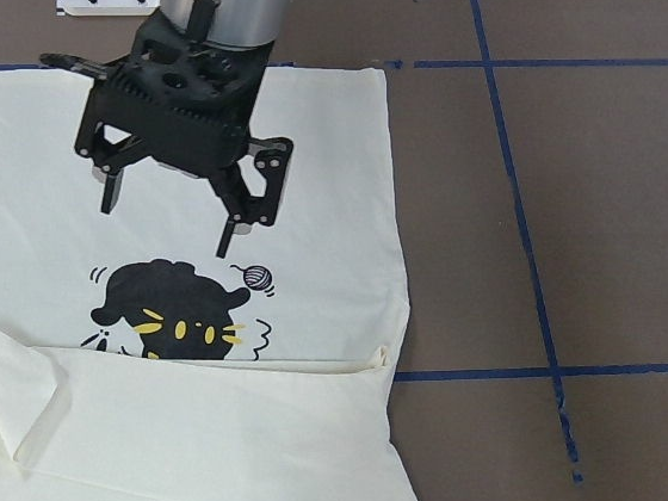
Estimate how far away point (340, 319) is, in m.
0.871
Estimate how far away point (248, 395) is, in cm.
82.6
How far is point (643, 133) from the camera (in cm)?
99.5
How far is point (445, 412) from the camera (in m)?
0.837
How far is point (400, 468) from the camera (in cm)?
78.5
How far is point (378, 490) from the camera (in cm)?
77.4
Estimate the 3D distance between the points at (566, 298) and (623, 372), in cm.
9.6
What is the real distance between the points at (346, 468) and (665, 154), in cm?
55.4
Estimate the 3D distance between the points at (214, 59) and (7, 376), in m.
0.450
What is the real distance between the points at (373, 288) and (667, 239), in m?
0.346
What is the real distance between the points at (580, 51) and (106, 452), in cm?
76.3
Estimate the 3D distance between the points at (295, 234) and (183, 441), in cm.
26.1
